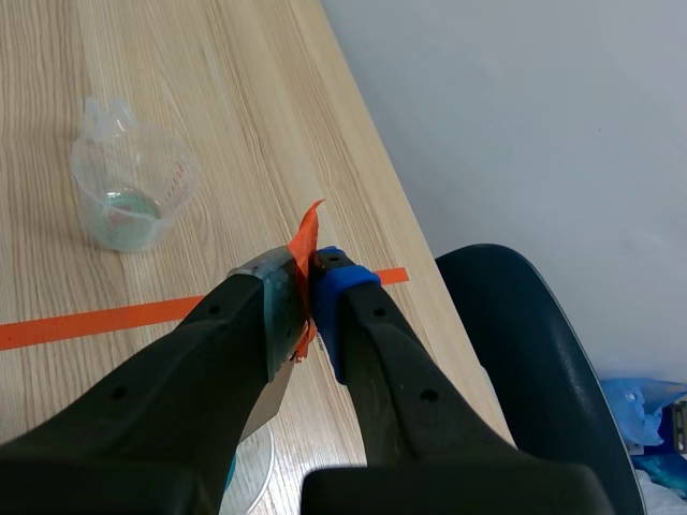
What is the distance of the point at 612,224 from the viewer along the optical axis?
44.58 inches

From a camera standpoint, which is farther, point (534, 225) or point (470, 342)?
point (534, 225)

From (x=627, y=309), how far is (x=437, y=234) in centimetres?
71.4

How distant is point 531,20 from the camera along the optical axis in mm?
800

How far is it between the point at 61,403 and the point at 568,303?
4.893 ft

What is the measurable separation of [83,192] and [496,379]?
21.18 inches

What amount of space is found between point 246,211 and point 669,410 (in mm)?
2229

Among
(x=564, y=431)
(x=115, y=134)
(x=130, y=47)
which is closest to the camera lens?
(x=115, y=134)

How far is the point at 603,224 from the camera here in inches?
44.82

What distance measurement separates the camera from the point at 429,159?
3.593 feet

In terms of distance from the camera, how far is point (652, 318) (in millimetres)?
1410

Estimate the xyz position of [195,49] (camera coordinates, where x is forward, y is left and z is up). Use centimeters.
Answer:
(55.3, 20.5, 27.3)

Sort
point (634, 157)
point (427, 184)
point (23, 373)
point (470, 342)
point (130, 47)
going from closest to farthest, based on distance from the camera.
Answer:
point (23, 373) < point (130, 47) < point (470, 342) < point (634, 157) < point (427, 184)

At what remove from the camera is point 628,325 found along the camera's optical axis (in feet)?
4.823

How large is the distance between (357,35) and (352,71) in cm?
8.1

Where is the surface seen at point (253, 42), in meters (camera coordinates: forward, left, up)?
(0.623, 0.143, 0.318)

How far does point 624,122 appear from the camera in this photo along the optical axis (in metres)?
0.909

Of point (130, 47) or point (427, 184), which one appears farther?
point (427, 184)

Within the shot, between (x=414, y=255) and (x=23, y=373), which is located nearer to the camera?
(x=23, y=373)

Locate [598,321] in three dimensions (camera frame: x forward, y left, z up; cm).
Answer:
(148.5, -88.6, -23.6)

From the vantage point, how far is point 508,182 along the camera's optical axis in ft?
3.602

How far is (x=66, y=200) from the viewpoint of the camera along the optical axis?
1.247ft

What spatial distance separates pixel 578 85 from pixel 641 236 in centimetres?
52.3
